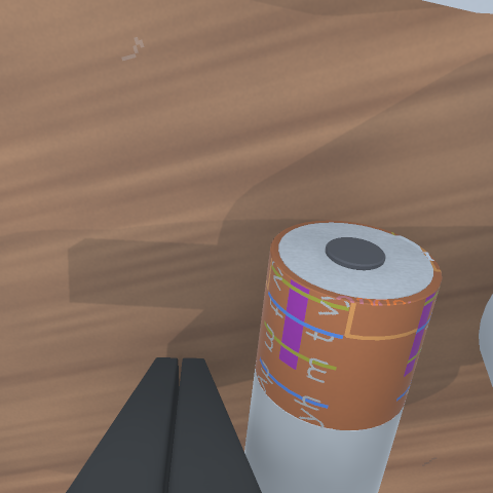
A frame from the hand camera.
the battery seen at x=336, y=354 separation from fingertips: 6 cm
tool tip to the surface at x=318, y=211: 6 cm
